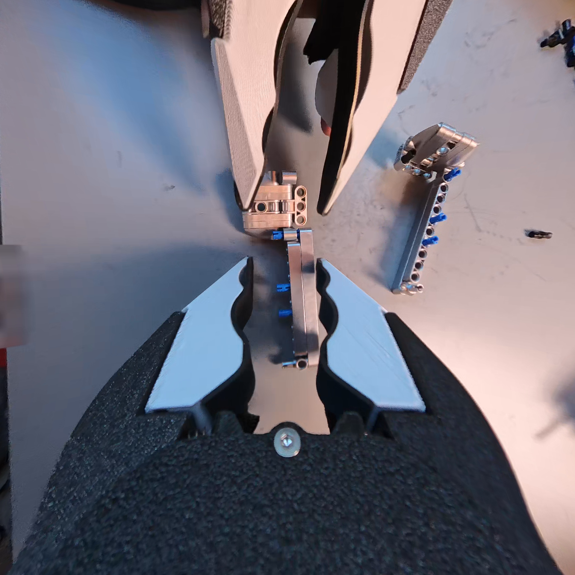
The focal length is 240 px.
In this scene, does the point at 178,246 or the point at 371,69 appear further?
the point at 178,246

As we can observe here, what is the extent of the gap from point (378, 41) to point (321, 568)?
0.157 metres

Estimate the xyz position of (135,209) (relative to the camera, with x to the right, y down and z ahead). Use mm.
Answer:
(-92, -48, 147)

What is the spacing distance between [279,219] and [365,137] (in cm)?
5.9

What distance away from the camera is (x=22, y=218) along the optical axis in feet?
0.450

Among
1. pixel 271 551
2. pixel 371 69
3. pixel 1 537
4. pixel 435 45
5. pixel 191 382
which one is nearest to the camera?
pixel 271 551

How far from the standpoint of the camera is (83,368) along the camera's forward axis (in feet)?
0.454

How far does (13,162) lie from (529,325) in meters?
0.359

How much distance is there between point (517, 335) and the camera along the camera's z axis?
0.182 m

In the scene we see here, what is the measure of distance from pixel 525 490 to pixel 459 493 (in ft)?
0.736

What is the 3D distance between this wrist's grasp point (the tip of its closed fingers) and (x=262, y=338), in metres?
0.050

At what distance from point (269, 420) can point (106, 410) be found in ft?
0.366

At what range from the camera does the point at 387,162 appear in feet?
0.569

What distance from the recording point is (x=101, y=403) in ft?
0.205

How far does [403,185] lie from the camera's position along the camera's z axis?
17.5 centimetres

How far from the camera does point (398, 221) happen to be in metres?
0.173

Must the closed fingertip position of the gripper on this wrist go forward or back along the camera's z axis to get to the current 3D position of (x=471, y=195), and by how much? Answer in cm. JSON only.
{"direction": "forward", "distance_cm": 3.0}

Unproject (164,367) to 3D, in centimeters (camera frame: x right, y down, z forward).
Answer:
(-3.7, 2.4, 7.2)

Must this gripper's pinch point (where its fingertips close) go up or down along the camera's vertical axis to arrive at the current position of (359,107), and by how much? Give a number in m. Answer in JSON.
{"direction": "up", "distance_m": 0.068}

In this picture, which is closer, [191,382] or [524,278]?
[191,382]

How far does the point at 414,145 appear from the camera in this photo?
154mm

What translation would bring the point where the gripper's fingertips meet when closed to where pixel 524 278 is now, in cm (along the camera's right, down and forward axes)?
(18.2, 0.8, 3.3)

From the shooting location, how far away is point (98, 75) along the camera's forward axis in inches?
5.79

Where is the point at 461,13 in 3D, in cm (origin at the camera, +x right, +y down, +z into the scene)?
(13.6, -21.4, 18.8)

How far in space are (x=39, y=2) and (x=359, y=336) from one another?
0.857 ft

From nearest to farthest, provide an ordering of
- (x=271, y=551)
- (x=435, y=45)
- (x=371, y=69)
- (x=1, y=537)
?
(x=271, y=551), (x=371, y=69), (x=1, y=537), (x=435, y=45)

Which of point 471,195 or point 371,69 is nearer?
point 371,69
